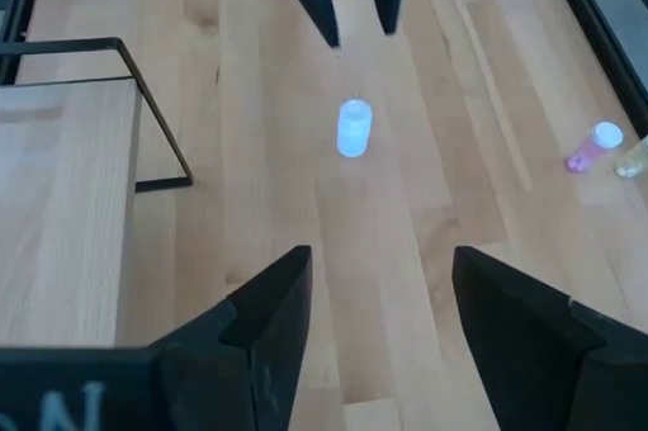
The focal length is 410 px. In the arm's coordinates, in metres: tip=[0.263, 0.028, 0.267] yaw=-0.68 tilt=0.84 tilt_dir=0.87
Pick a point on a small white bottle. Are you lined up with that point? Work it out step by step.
Small white bottle: pixel (355, 119)
Spot straight below the gripper: (340, 369)
Error right in the picture ≈ 0.013 m
Error up in the picture ≈ 0.219 m
Picture right, in the arm's axes = (cos(yaw), sin(yaw)) = (cos(-0.68), sin(-0.68)) = (0.778, -0.629)
Picture up, in the arm's axes = (-sin(yaw), cos(yaw)) = (0.629, 0.778)
Move = error right × picture right + error up × picture up = 0.013 × (0.778, -0.629) + 0.219 × (0.629, 0.778) = (0.148, 0.162) m
Target = tip + move = (0.263, 0.028) + (0.148, 0.162) = (0.411, 0.190) m
Distance to move = √(0.148² + 0.162²) = 0.219 m
Lined up (within 0.02 m)? 0.219 ≥ 0.02, so no
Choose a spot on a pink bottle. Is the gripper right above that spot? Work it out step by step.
Pink bottle: pixel (606, 138)
Spot straight below the gripper: (340, 369)
Error right in the picture ≈ 0.261 m
Error up in the picture ≈ 0.206 m
Picture right, in the arm's axes = (cos(yaw), sin(yaw)) = (cos(-0.68), sin(-0.68)) = (0.778, -0.629)
Picture up, in the arm's axes = (-sin(yaw), cos(yaw)) = (0.629, 0.778)
Move = error right × picture right + error up × picture up = 0.261 × (0.778, -0.629) + 0.206 × (0.629, 0.778) = (0.333, -0.004) m
Target = tip + move = (0.263, 0.028) + (0.333, -0.004) = (0.596, 0.024) m
Distance to move = √(0.333² + (-0.004)²) = 0.333 m
Lined up (within 0.02 m)? 0.333 ≥ 0.02, so no
